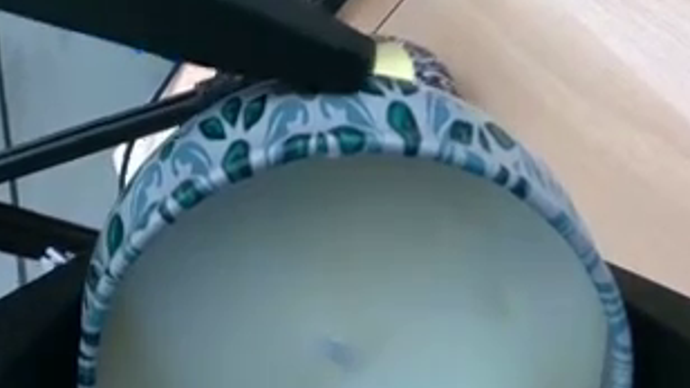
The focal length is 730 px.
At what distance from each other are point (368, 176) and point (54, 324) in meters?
0.039

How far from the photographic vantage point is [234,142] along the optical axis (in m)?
0.073

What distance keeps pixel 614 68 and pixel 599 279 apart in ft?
0.669

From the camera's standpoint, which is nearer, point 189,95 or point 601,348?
point 601,348

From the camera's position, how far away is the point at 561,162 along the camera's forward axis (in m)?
0.270

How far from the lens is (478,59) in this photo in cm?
30.9

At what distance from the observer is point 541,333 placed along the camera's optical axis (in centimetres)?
8.7

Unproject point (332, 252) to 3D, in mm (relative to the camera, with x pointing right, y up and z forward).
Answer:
(-2, -6, 83)

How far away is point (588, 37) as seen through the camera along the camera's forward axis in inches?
10.89

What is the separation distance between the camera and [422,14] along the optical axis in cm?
33.7

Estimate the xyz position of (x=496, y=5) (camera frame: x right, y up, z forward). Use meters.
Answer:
(0.062, 0.079, 0.309)

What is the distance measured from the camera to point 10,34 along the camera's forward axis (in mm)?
4060

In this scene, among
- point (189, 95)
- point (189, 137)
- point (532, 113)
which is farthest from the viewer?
point (189, 95)

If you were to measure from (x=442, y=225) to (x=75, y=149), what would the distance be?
22.50 inches

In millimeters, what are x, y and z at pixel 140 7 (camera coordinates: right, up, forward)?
(-22, 20, 75)

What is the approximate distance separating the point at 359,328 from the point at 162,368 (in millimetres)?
24

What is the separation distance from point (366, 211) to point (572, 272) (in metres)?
0.023

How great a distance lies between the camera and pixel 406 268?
3.33 inches

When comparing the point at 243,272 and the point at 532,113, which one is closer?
the point at 243,272

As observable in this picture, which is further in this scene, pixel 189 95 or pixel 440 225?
pixel 189 95

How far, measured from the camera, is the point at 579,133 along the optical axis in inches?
10.57

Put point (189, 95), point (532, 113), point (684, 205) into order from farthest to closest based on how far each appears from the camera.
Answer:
point (189, 95) → point (532, 113) → point (684, 205)

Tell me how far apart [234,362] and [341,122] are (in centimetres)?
3.4
